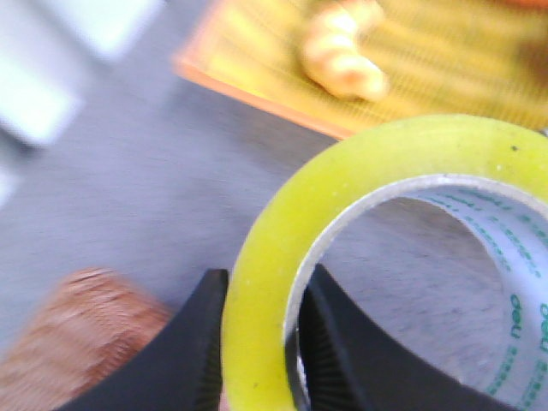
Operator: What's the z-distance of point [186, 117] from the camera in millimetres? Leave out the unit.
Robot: 458
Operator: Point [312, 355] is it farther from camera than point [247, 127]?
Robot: No.
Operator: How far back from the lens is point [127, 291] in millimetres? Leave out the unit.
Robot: 319
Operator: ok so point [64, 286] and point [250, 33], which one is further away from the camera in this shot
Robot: point [250, 33]
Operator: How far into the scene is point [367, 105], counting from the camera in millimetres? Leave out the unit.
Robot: 385
